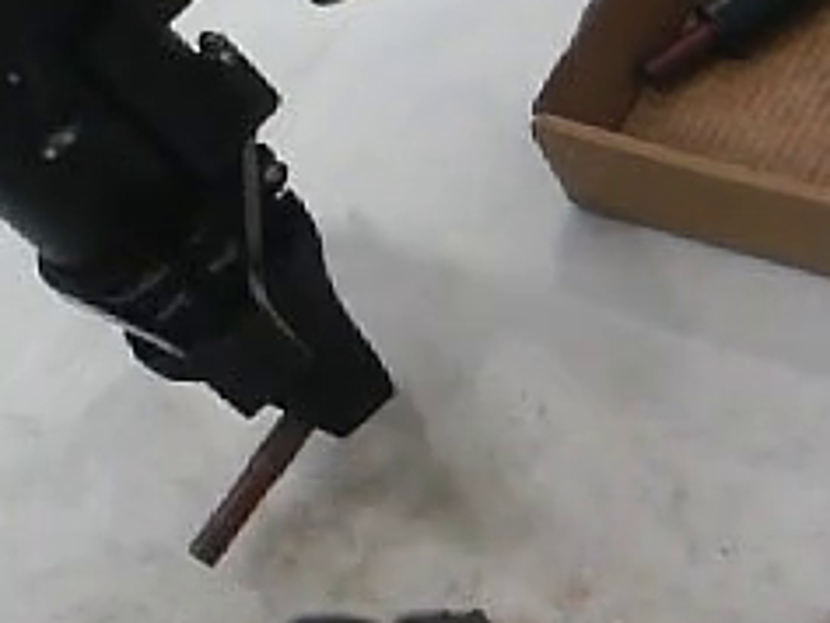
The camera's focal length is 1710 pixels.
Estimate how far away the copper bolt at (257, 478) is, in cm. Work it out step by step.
Real span ≈ 4.7 cm
Edges: (199, 557), (299, 422)
Span in pixels = sqrt((299 - 199)^2 + (557 - 422)^2) = 168 px
Depth = focal length * real span / span in pixels = 1710 * 4.7 / 168 = 47.8 cm
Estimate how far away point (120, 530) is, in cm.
49.6
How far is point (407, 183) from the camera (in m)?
0.537
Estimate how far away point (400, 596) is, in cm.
45.2
